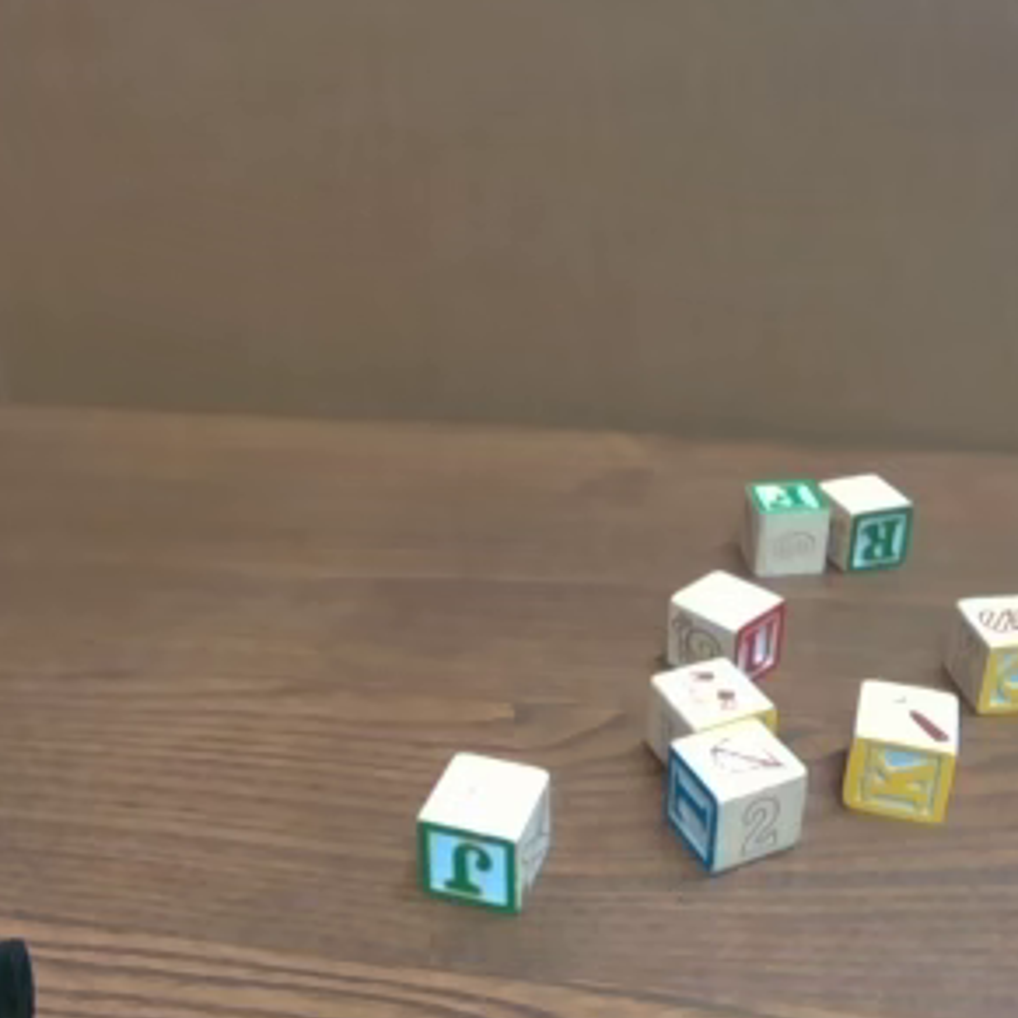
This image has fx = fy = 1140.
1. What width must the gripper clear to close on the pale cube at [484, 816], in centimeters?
3.8
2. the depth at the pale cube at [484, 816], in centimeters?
31.1
